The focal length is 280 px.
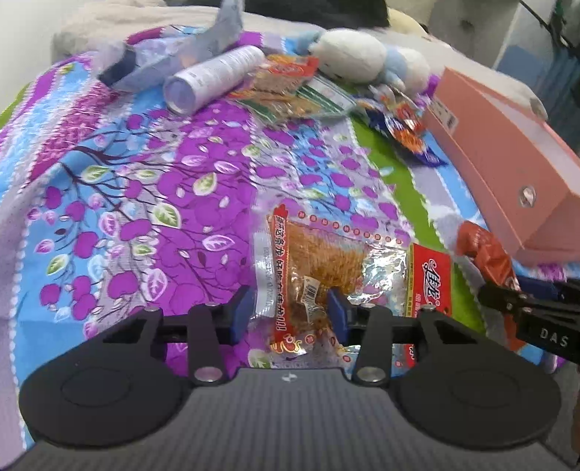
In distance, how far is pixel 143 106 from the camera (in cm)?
29.0

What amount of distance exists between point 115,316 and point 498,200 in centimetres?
39.2

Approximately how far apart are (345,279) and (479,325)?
14.1 centimetres

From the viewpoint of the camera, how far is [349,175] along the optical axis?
11.10 inches

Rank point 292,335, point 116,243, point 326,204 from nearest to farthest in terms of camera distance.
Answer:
1. point 292,335
2. point 116,243
3. point 326,204

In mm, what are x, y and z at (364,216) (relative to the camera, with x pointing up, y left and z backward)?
(17, -66, -238)

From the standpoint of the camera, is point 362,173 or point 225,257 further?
point 362,173

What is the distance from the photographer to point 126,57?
25.7 centimetres

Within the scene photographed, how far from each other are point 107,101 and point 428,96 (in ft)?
2.080

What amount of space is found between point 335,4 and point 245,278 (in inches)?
36.17

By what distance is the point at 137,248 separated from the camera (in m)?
0.181

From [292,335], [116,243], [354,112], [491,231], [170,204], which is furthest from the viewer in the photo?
[354,112]

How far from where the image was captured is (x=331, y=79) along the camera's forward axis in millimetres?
449

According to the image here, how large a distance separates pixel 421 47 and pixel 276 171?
833 millimetres

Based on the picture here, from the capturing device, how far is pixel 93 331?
5.36 inches

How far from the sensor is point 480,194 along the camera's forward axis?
289 mm

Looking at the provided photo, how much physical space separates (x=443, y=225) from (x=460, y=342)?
0.215 metres

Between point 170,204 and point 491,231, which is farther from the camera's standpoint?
point 491,231

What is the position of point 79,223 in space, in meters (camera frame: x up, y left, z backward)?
(0.009, 0.170, -0.176)

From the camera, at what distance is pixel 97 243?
0.175 meters

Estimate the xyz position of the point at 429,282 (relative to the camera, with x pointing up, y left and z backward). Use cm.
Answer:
(-3.7, -10.7, -19.2)

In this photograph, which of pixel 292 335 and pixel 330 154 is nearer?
pixel 292 335

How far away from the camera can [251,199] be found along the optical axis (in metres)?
0.228
